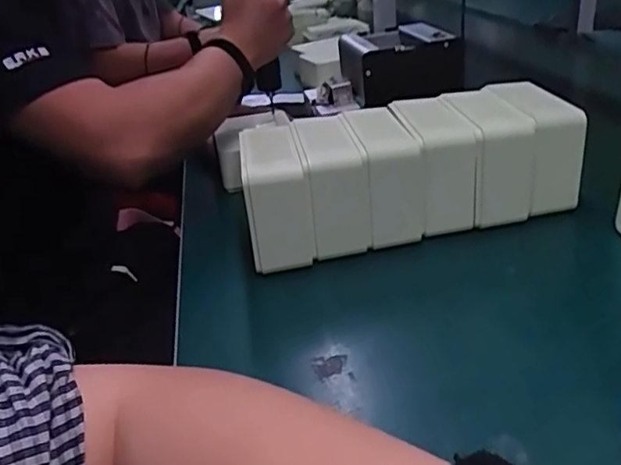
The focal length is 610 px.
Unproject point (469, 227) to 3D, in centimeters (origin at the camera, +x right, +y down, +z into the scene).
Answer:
(15.8, -0.5, 59.9)

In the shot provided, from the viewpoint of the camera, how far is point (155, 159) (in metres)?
0.635

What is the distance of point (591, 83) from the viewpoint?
123.4cm

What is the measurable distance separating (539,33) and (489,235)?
113.7cm

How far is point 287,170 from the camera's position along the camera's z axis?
536 millimetres

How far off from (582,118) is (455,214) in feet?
0.487

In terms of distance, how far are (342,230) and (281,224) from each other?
61 millimetres

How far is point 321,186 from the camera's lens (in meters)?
0.546

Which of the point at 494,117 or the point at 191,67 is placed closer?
the point at 494,117

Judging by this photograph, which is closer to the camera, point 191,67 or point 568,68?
point 191,67

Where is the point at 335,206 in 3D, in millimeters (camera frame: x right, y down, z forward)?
(23, -24, 560)

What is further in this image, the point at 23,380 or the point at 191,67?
the point at 191,67

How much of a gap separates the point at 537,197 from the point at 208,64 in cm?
37.7

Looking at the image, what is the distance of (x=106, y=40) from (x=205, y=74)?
69.3 centimetres

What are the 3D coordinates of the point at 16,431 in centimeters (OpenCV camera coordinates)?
(-10.7, 7.3, 22.1)

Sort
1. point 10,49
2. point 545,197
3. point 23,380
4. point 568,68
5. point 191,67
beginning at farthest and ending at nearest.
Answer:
point 568,68 > point 191,67 > point 545,197 > point 10,49 > point 23,380

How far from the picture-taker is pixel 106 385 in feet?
0.886

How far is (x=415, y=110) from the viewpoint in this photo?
0.647 metres

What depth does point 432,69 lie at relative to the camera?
0.764 metres

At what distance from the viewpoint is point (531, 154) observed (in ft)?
1.875

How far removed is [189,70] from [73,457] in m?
0.510

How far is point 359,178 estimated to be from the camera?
55.2cm

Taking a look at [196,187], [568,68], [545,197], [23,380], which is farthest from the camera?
[568,68]
